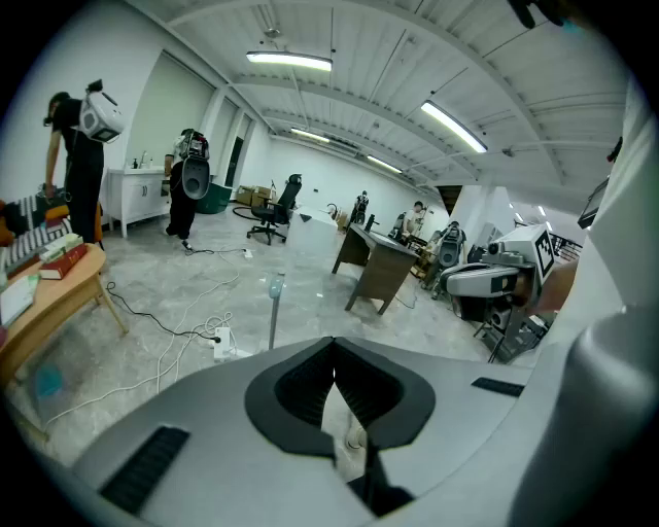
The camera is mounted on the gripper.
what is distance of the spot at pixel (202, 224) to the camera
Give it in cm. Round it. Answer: Maybe 202 cm.
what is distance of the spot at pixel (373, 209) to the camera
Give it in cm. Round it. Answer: Maybe 520 cm.
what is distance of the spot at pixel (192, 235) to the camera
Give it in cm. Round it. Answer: Maybe 164 cm.
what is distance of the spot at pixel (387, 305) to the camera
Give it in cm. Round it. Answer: Maybe 143 cm.
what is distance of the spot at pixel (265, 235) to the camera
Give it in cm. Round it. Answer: Maybe 252 cm.
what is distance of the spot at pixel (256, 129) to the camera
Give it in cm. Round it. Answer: Maybe 335 cm.
